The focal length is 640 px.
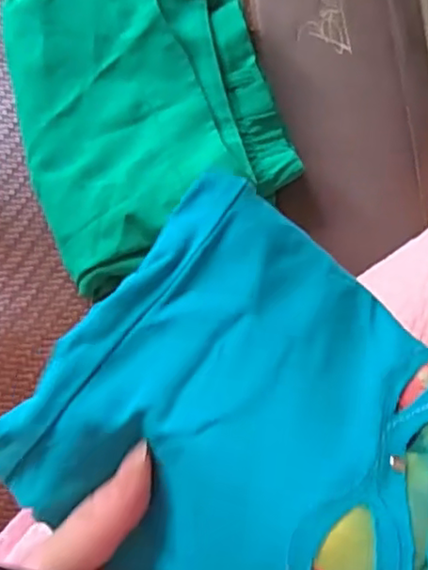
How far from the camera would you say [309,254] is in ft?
0.80

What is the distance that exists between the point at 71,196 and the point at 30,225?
1.76 inches

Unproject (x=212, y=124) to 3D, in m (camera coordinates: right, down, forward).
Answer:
(0.000, -0.111, 0.454)

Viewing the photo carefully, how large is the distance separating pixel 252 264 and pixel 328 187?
26.6 centimetres

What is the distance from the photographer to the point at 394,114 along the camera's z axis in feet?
1.63

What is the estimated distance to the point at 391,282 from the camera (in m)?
0.40

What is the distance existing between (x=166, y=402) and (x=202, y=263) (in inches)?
1.95

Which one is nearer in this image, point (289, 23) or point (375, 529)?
point (375, 529)

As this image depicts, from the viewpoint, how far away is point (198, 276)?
222mm

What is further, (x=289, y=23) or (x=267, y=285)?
(x=289, y=23)

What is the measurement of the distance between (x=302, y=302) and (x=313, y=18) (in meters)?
0.35

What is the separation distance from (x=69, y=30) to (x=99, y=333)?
13.26 inches

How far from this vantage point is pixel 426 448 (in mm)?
209

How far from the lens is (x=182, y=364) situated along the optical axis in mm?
211

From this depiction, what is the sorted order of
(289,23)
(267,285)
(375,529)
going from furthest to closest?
(289,23)
(267,285)
(375,529)

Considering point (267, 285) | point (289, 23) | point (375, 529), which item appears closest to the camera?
point (375, 529)

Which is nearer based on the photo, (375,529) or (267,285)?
(375,529)

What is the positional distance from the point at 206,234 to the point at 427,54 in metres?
0.40

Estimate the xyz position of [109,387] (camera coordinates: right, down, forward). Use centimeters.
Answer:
(-3.5, 3.5, 21.4)

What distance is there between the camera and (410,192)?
1.609ft

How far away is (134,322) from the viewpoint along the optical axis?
0.22m

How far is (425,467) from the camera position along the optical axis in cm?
20.3

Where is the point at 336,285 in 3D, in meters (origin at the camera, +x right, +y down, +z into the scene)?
(0.047, 0.001, 0.241)
